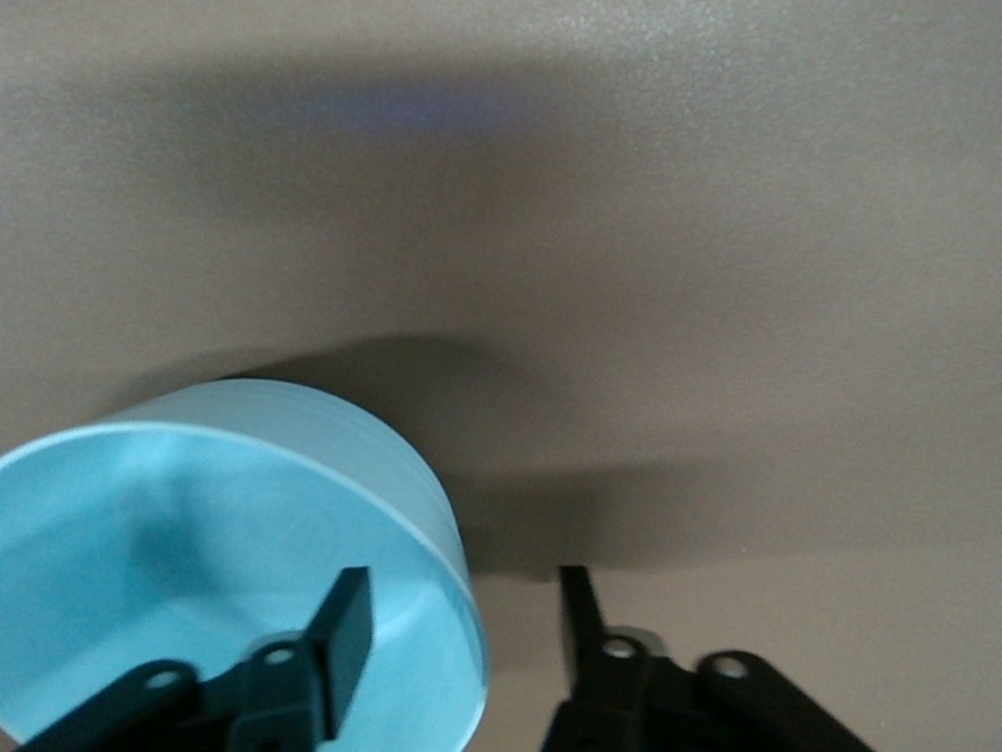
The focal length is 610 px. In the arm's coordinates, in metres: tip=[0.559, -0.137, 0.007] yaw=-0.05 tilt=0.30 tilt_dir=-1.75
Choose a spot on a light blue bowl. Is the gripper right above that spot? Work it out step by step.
Light blue bowl: pixel (185, 525)
Going straight down, the gripper lands at: (464, 599)
Offset right in the picture ~ -0.082 m
Offset up in the picture ~ 0.013 m
Picture right, in the arm's axes = (cos(yaw), sin(yaw)) = (cos(-0.05), sin(-0.05)) = (0.999, -0.050)
Picture up, in the arm's axes = (-sin(yaw), cos(yaw)) = (0.050, 0.999)
Move = offset right * picture right + offset up * picture up = -0.082 * (0.999, -0.050) + 0.013 * (0.050, 0.999) = (-0.081, 0.017) m
New position = tip + move = (0.559, -0.137) + (-0.081, 0.017) = (0.478, -0.120) m
Length of the move = sqrt((-0.081)**2 + 0.017**2) = 0.083 m
Lined up (within 0.02 m)? 0.083 >= 0.02, so no
